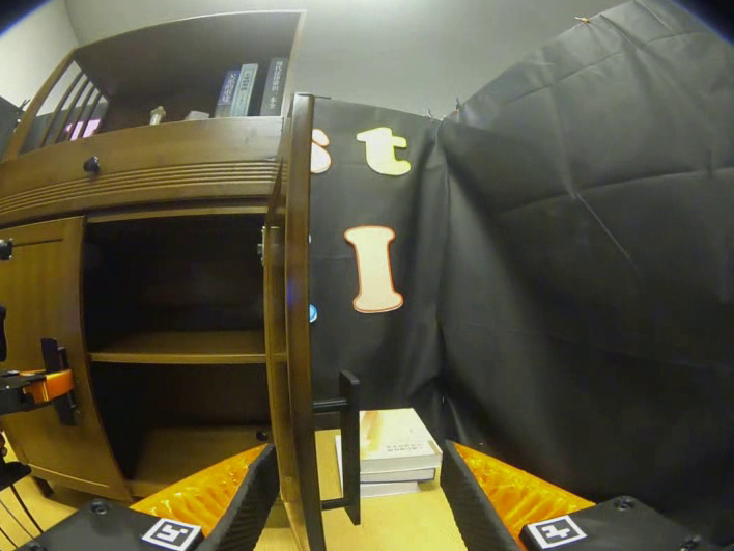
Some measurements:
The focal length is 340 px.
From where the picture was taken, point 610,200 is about 20.2 centimeters away.
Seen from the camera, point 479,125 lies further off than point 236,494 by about 29.1 centimeters.
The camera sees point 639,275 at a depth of 17.8 centimeters.
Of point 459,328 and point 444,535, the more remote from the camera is point 459,328.
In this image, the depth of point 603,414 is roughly 18.5 centimeters.
